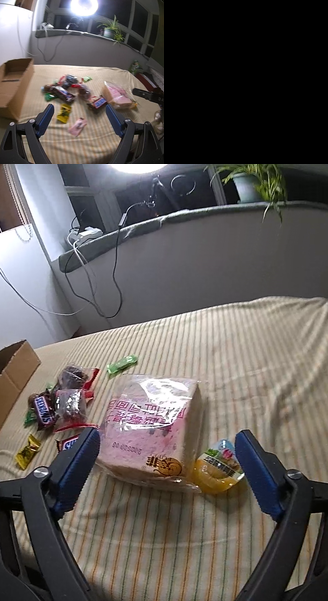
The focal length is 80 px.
Check whether the yellow packet at (63, 112) lies at a greater depth than the potted plant at (110, 31). (Y/N) N
Does the pink packet at (77, 126) lie farther from the camera than the spot at (79, 52)? (Y/N) N
What's the distance from my viewpoint to the spot at (47, 140), in mm? A rough figure will do. Number only. 114
What distance separates the spot at (123, 48) from the camera, in mm? A rough figure will do. Number only. 725
Order the spot at (52, 134) and the spot at (84, 109) by distance to the camera: which is closest? spot at (52, 134)
Taking depth into account, what's the distance between the potted plant at (110, 31) and the spot at (84, 109), in mm? A rough figure will do. Number only. 794
